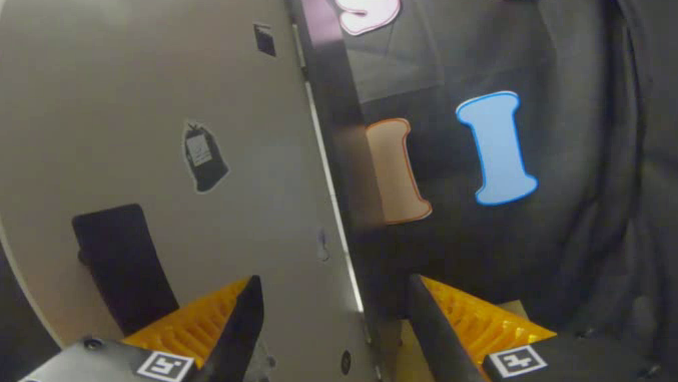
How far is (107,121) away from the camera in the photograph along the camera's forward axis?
14.6cm

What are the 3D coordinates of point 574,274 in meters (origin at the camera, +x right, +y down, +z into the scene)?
(0.584, 0.263, 0.647)

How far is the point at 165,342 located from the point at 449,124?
735mm

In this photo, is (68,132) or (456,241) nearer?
(68,132)

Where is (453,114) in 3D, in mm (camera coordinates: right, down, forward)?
(263, -195, 702)

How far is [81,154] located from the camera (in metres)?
0.129

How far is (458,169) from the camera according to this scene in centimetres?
72.8

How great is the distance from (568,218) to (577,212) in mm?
28

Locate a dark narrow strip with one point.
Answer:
(322,68)

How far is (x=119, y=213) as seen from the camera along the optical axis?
0.151 m

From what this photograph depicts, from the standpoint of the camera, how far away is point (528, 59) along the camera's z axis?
23.35 inches

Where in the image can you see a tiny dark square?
(264,40)

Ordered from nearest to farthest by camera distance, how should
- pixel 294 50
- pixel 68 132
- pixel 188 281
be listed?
pixel 68 132
pixel 188 281
pixel 294 50

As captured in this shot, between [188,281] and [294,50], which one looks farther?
[294,50]

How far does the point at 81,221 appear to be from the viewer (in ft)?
0.414

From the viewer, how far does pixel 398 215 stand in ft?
2.695

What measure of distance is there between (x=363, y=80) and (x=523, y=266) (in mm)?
672

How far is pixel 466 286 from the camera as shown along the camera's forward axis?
0.784 meters

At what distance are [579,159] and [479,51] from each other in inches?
14.52

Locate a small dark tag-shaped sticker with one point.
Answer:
(203, 157)
